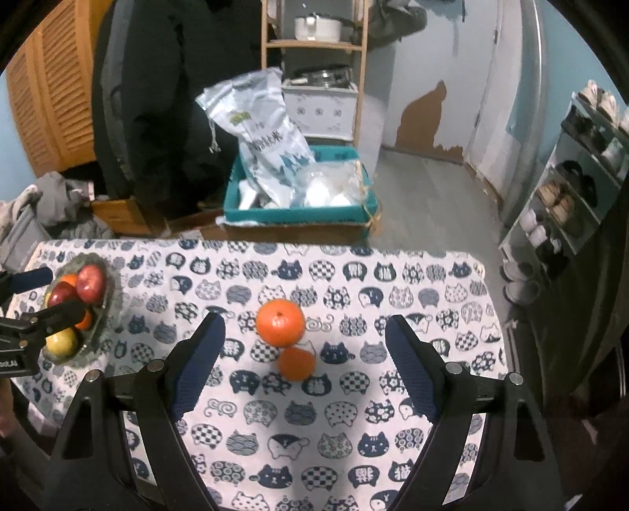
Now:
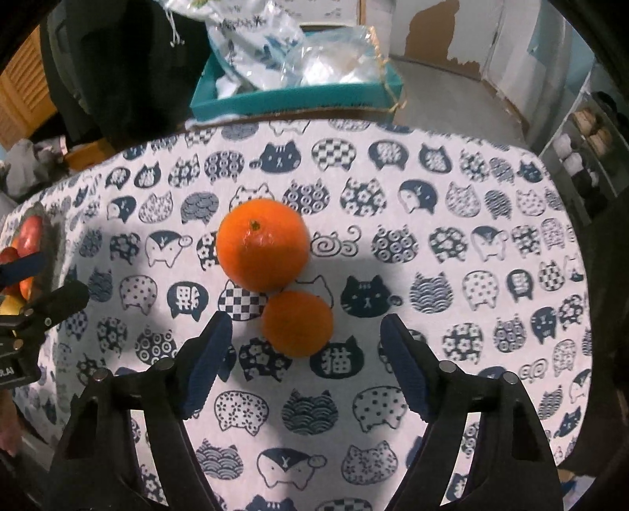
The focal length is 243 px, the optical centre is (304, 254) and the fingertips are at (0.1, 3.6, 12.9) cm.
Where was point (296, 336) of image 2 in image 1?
[294, 371]
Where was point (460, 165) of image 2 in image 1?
[402, 274]
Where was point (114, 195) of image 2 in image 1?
[174, 273]
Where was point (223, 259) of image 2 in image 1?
[260, 329]
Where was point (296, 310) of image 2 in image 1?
[296, 356]
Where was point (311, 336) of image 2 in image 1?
[303, 371]
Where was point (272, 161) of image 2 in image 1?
[285, 272]
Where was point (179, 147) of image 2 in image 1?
[223, 250]
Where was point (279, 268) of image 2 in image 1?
[289, 337]
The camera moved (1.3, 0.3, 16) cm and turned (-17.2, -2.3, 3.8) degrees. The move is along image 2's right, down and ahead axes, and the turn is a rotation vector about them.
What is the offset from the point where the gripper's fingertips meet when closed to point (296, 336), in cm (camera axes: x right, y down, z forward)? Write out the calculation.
In image 1: (294, 371)
Lens distortion: too large to triangulate
Depth by eye ≈ 13.8 cm
Right of the camera ≈ -0.4 cm
Down from the camera ≈ 4.9 cm
From the fingertips = (right, down, depth) − fingertips = (-0.4, 4.9, 13.8) − (0.1, 3.6, 12.9) = (-0.5, 1.3, 0.9) cm
Would closing now pinch that exact spot? maybe
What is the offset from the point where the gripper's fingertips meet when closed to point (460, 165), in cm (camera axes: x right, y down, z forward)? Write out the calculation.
In image 1: (402, 274)
Lens distortion: too large to triangulate
Depth by eye ≈ 20.1 cm
Right of the camera ≈ 16.1 cm
Down from the camera ≈ -9.2 cm
From the fingertips = (right, down, depth) − fingertips = (16.1, -9.2, 20.1) − (0.1, 3.6, 12.9) = (16.0, -12.8, 7.2) cm
Would closing now pinch that exact spot? no
